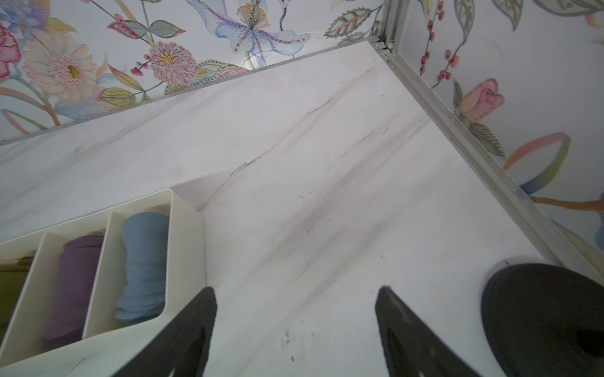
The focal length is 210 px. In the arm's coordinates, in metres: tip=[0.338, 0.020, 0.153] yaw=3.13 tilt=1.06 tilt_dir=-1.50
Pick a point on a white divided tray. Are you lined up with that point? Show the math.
White divided tray: at (185, 274)
Where the gripper would land if lowered straight down: (312, 314)
Gap right in the image ≈ -0.119 m
Gap up in the image ≈ 0.032 m
Image right, in the arm's axes = (cos(yaw), sin(yaw)) = (cos(3.13), sin(3.13)) = (-1.000, 0.012)
Image up, in the arm's axes = (-sin(yaw), cos(yaw)) = (-0.012, -1.000)
Move = gap right × image right + gap up × image up = -0.119 × (-1.000, 0.012) + 0.032 × (-0.012, -1.000) = (0.119, -0.033) m
Target = tip + move = (0.338, 0.020) + (0.119, -0.033) = (0.457, -0.013) m
Length of the move = √(0.119² + (-0.033)²) = 0.123 m
Lined up (within 0.02 m)? 0.123 ≥ 0.02, so no
